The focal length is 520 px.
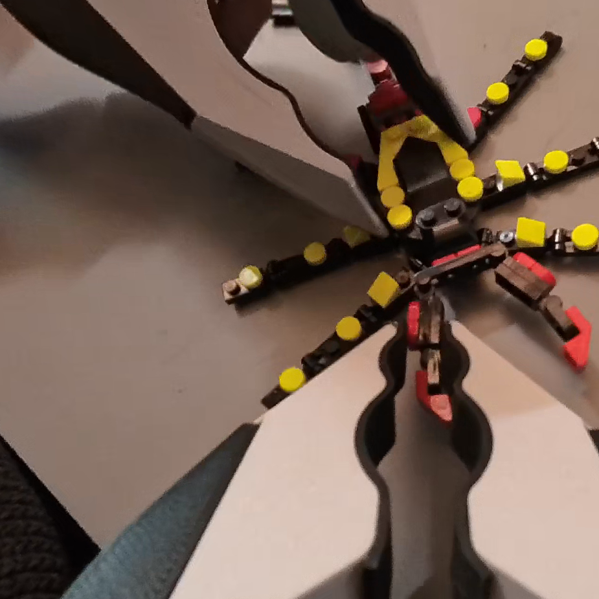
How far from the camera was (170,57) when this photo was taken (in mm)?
156

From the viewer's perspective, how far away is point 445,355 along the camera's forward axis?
12.0 cm

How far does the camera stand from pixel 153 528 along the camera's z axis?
0.08 m

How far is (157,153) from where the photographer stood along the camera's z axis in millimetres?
258

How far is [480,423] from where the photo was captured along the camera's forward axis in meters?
0.09

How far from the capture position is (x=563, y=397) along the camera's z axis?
0.14m

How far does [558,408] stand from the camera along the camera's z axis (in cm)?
8.8
